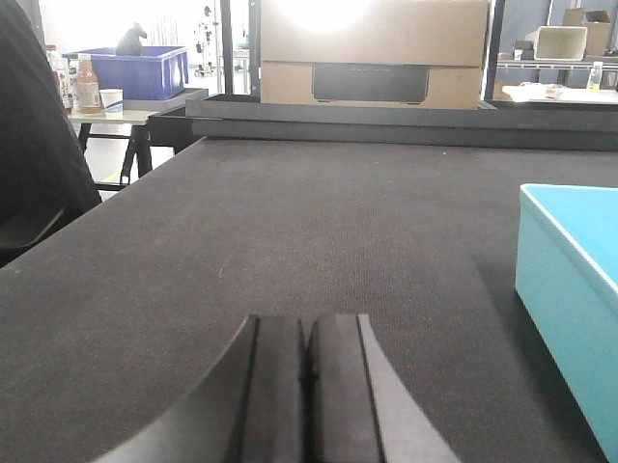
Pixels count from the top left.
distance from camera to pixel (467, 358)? Estimated at 36.0 cm.
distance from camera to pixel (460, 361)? Estimated at 35.6 cm.
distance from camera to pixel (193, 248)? Estimated at 53.1 cm.
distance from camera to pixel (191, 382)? Estimated at 33.1 cm.
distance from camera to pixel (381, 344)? Estimated at 37.4 cm.
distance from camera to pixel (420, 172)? Estimated at 81.7 cm.
